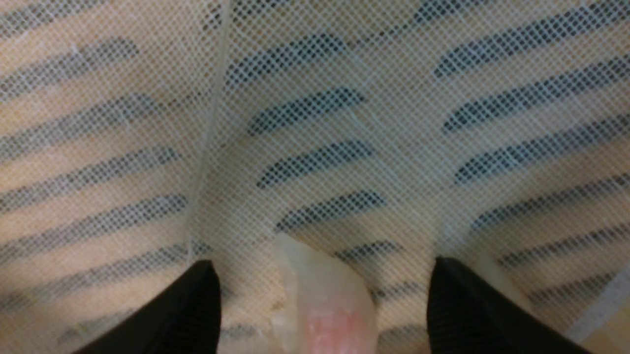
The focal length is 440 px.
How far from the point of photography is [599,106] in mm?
107

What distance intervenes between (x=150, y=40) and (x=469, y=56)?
7.5cm

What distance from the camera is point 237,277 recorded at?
12.2cm

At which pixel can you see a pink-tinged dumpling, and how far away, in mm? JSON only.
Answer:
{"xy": [324, 305], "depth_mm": 115}

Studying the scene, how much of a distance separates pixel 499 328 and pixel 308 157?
0.189 feet

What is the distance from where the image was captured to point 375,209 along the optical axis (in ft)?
0.381

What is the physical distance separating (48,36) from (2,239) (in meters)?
0.056

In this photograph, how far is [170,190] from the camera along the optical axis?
0.383 ft

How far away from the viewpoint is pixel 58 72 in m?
0.107

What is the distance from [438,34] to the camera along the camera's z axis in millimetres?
104

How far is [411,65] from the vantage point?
0.105 metres

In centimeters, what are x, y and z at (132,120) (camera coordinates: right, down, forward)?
(-4.6, -1.5, 11.1)

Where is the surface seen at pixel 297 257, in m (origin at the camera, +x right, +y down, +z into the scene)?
(-0.005, 0.020, 0.117)

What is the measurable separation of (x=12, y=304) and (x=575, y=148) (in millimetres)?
153

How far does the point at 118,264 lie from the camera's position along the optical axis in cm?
12.1
